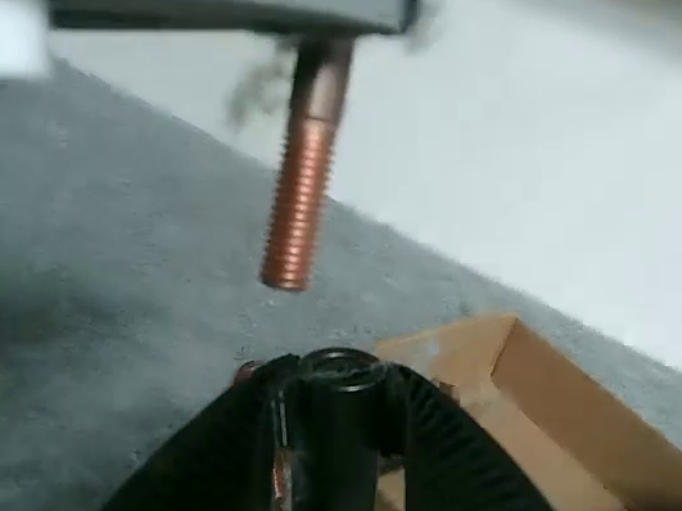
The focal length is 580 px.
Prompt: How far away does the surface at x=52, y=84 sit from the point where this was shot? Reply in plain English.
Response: 23.0 in or so.

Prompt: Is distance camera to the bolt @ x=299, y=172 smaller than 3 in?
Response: no

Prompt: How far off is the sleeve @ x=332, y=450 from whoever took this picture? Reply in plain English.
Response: The sleeve @ x=332, y=450 sits about 4.5 in away.

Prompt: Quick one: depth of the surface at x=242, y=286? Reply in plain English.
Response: Its depth is about 15.1 in.

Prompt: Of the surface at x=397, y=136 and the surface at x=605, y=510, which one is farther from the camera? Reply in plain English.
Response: That's the surface at x=397, y=136.

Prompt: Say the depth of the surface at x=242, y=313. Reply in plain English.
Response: Somewhere near 14.1 in.

